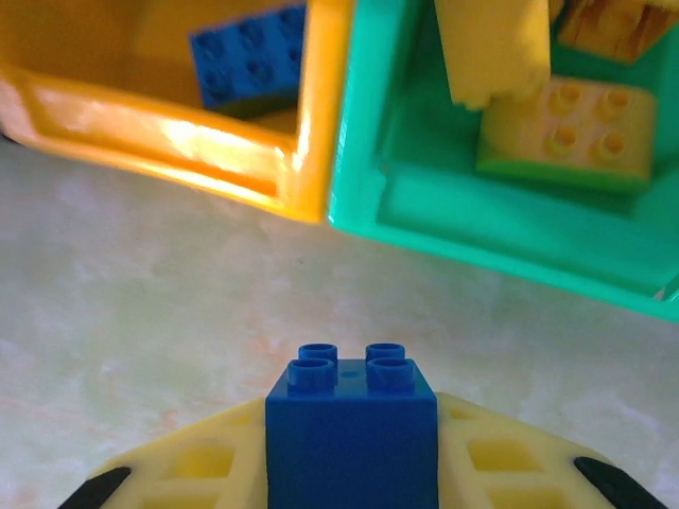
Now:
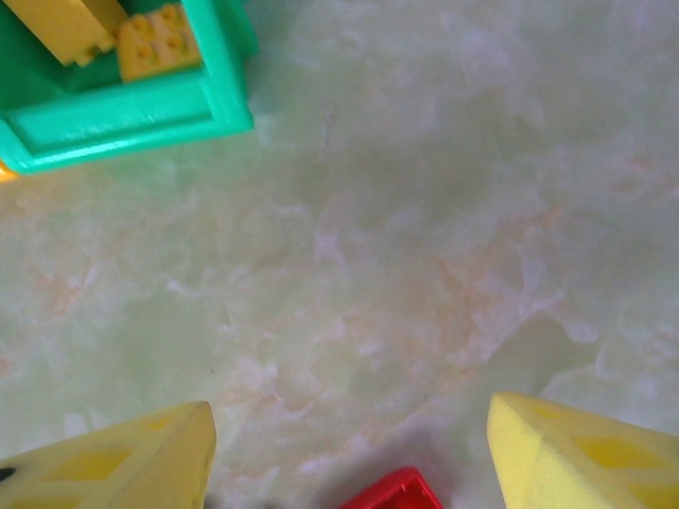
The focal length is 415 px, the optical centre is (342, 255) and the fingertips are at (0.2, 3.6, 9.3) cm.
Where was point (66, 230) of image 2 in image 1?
[314, 295]
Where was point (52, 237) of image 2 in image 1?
[293, 291]
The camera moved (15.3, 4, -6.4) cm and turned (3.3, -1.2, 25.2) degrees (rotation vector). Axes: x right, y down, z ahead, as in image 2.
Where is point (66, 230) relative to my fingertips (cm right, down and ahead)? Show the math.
In image 1: (314, 295)
Lens distortion: small
With the camera's turn undone = (314, 295) rotated by (-3.3, 1.2, -25.2) degrees = (347, 325)
Disparity in x = 347 − 66 = 281 px
Pixels from centre = 347 − 342 = 5 px
Depth = (focal length × move right − pixels from centre × move ahead) ÷ disparity = (415 × 15.3 − 5 × (-6.4)) ÷ 281 = (6349.5 − (-32)) ÷ 281 = 6381.5 ÷ 281 = 22.7 cm
Right of the camera ≈ -15.3 cm
Down from the camera ≈ -1.4 cm
Offset = (right, down, depth) − fingertips = (-15.3, -1.4, 22.7) − (0.2, 3.6, 9.3) = (-15.5, -5.0, 13.4) cm
Between the fingers? no
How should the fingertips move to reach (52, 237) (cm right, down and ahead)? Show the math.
In image 1: (293, 291)
Lens distortion: small
With the camera's turn undone = (293, 291) rotated by (-3.3, 1.2, -25.2) degrees = (326, 330)
Disparity in x = 326 − 52 = 274 px
Pixels from centre = 326 − 342 = -16 px
Depth = (focal length × move right − pixels from centre × move ahead) ÷ disparity = (415 × 15.3 − (-16) × (-6.4)) ÷ 274 = (6349.5 − 102.4) ÷ 274 = 6247.1 ÷ 274 = 22.8 cm
Right of the camera ≈ -16.2 cm
Down from the camera ≈ -1.0 cm
Offset = (right, down, depth) − fingertips = (-16.2, -1.0, 22.8) − (0.2, 3.6, 9.3) = (-16.4, -4.6, 13.5) cm
Between the fingers? no
